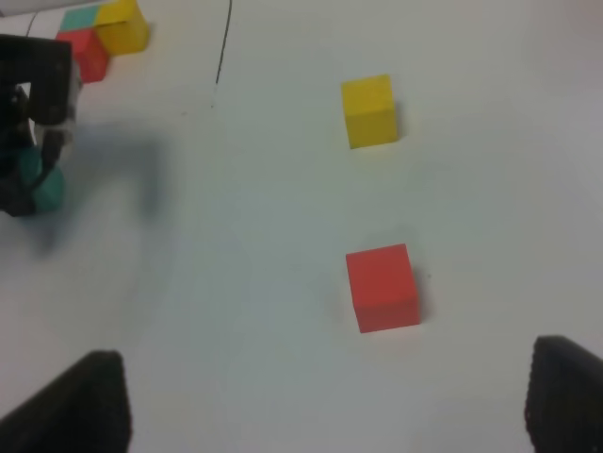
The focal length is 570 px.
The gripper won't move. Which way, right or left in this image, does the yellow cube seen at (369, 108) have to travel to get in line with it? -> Left.
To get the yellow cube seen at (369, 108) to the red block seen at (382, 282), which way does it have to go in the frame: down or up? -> Down.
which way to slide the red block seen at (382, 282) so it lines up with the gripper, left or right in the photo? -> Left.
